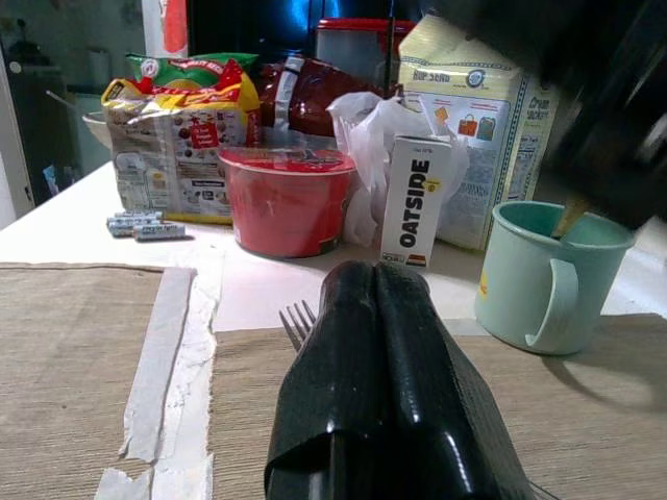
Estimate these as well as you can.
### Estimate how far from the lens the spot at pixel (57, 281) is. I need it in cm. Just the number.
31.0

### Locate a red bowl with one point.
(288, 197)

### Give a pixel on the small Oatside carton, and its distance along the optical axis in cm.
(417, 201), 36.0 cm

